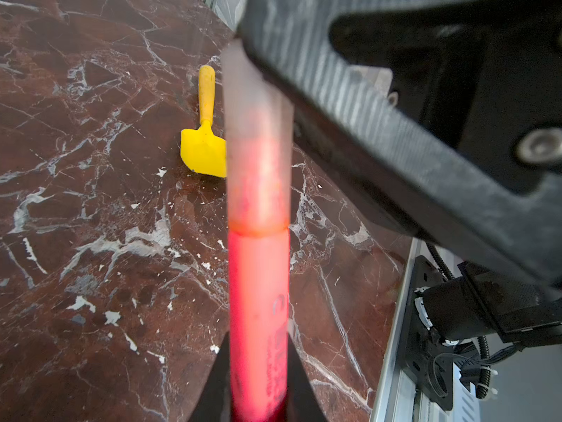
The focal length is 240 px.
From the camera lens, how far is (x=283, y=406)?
2.49 inches

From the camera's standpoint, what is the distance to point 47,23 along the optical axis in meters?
0.275

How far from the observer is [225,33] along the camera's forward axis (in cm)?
53.1

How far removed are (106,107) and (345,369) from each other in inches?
14.68

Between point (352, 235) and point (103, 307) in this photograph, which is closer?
point (103, 307)

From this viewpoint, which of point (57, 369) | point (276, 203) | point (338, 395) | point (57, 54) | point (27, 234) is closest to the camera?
point (276, 203)

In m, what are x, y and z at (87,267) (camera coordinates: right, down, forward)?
(-0.151, 0.041, 0.170)

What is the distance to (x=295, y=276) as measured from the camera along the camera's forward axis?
0.890ft

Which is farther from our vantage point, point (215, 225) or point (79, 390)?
point (215, 225)

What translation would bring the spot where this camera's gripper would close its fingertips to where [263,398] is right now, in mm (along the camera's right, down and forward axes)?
(5, -8, -36)

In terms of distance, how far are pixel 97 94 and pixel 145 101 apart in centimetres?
5.3

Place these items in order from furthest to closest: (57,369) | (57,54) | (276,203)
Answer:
(57,54)
(57,369)
(276,203)

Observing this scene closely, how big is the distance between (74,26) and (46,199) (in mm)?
272

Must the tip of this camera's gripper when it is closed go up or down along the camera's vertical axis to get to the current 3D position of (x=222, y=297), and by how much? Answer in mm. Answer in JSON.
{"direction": "down", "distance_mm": 24}

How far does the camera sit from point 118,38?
33.2 cm

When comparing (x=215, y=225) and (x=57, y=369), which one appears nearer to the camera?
(x=57, y=369)

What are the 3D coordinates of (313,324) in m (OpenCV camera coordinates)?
(0.032, 0.110, 0.251)

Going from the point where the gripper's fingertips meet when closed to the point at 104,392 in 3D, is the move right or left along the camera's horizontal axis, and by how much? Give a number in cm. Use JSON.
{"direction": "left", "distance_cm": 10.4}

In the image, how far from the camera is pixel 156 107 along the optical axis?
0.975 feet

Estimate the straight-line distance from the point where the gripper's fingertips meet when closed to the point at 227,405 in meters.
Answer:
0.032

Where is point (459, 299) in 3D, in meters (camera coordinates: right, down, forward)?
(0.205, 0.096, 0.295)

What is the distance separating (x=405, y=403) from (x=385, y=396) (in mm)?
29

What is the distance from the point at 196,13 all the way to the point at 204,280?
0.576m

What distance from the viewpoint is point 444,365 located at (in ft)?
0.988

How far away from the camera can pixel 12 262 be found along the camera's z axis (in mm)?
148

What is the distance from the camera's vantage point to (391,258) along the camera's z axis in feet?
1.274

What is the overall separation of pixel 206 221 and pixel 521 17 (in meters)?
0.239
